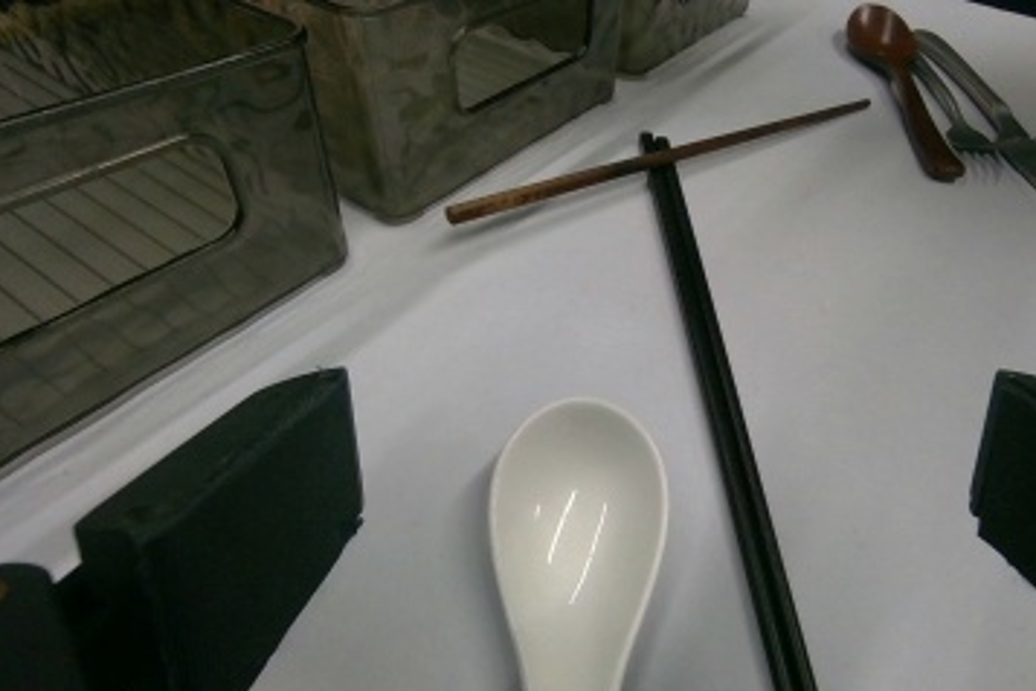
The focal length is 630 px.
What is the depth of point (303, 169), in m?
0.184
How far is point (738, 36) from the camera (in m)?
0.389
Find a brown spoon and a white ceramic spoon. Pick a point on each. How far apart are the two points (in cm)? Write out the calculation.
Brown spoon: pixel (903, 74), depth: about 35.5 cm
White ceramic spoon: pixel (576, 524), depth: about 14.8 cm
Offset across the image: about 26.3 cm
Depth offset = 35.5 - 14.8 = 20.7 cm
Straight-line distance = sqrt(offset across the image^2 + depth offset^2) = sqrt(26.3^2 + 20.7^2) = 33.5 cm
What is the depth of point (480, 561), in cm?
15.3
